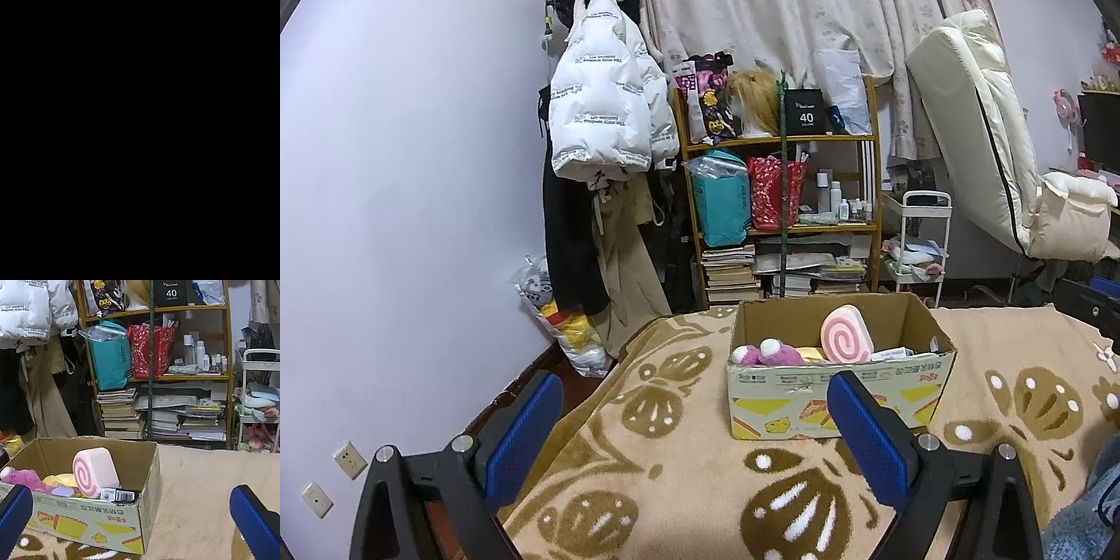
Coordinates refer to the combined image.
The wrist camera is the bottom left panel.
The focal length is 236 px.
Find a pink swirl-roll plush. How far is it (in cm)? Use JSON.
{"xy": [95, 473], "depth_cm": 35.2}
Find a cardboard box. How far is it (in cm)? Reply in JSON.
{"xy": [90, 520], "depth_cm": 28.7}
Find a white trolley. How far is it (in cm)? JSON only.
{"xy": [262, 398], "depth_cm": 88.2}
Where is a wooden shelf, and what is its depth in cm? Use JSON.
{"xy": [189, 378], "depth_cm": 105.6}
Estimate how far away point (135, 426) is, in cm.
122.5
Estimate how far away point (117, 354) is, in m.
1.047
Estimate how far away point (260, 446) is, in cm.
102.6
